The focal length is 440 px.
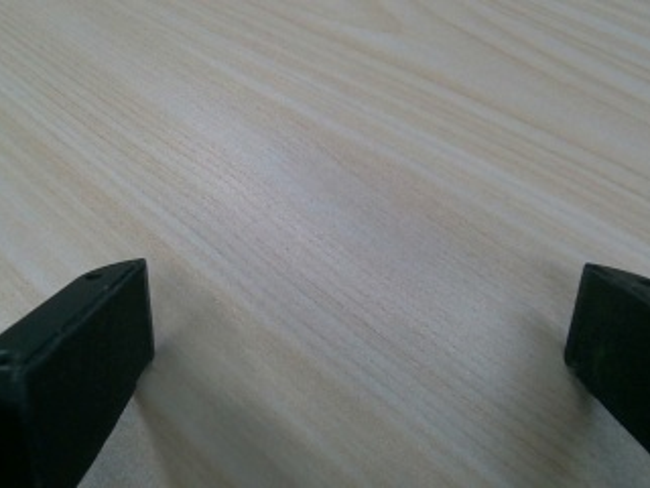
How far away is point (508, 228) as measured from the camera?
0.113 m

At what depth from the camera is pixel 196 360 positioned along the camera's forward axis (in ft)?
0.316

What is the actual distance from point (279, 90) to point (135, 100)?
0.043m

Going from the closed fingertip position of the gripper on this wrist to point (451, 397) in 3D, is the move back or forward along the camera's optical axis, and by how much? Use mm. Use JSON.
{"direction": "back", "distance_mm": 19}

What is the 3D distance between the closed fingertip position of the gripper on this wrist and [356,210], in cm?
1.5

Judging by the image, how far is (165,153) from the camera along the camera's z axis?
0.401ft

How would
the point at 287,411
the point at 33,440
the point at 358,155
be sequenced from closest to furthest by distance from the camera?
the point at 33,440, the point at 287,411, the point at 358,155

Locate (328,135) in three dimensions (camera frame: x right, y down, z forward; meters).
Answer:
(0.001, -0.031, 0.126)

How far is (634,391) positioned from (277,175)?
89 mm

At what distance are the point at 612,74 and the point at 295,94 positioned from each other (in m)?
0.099

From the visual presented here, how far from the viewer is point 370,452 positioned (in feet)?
0.291

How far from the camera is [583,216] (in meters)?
0.115

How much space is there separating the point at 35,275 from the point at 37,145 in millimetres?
42

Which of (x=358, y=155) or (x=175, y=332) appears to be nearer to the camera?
(x=175, y=332)

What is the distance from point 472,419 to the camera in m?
0.092

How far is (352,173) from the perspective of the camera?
120 mm

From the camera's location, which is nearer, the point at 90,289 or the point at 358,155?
the point at 90,289

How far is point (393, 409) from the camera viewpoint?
9.2cm

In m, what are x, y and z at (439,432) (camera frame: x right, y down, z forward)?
(0.023, 0.038, 0.091)

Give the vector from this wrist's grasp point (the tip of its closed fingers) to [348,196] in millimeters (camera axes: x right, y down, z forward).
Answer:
(0, -19, 4)

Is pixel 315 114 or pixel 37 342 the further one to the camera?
pixel 315 114

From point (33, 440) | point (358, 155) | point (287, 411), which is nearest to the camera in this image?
point (33, 440)

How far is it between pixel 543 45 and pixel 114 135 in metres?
0.137

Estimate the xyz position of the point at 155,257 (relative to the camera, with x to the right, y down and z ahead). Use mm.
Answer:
(-42, 3, 108)

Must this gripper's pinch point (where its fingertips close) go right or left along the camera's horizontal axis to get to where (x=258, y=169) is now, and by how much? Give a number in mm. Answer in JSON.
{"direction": "left", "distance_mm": 24}

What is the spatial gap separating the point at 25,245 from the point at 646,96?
0.181 meters

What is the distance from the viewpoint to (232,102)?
0.131 metres
